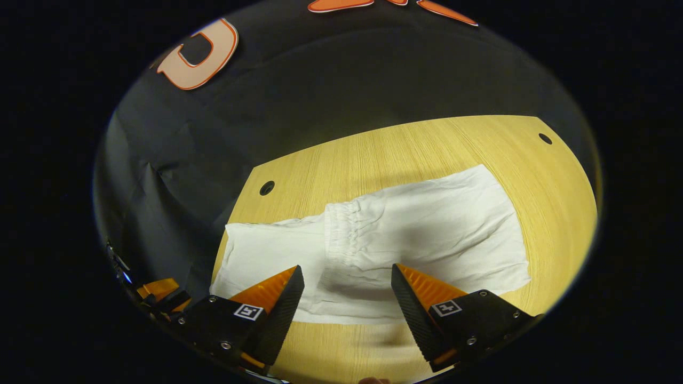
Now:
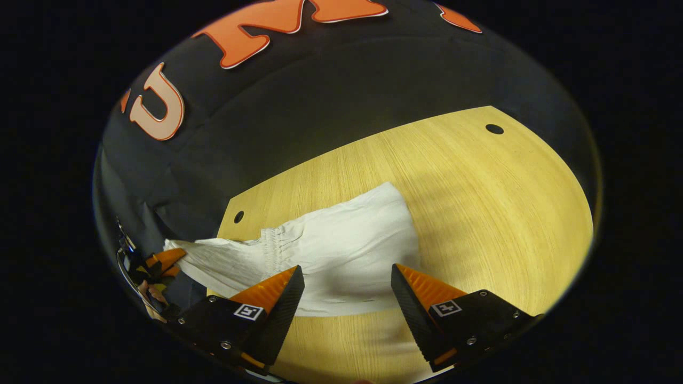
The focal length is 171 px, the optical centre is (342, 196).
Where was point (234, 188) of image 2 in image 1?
[263, 154]
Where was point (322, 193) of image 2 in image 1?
[395, 168]
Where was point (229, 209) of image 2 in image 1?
[252, 178]
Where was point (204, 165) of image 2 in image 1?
[233, 119]
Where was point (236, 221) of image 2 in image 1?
[262, 192]
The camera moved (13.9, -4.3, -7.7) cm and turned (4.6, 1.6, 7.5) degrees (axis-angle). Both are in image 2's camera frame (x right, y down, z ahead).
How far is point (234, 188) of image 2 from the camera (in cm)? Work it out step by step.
In image 1: (263, 154)
Lens distortion: too large to triangulate
Depth ~ 53.2 cm
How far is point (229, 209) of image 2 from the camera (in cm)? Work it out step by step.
In image 1: (252, 178)
Lens distortion: too large to triangulate
Depth ~ 59.9 cm
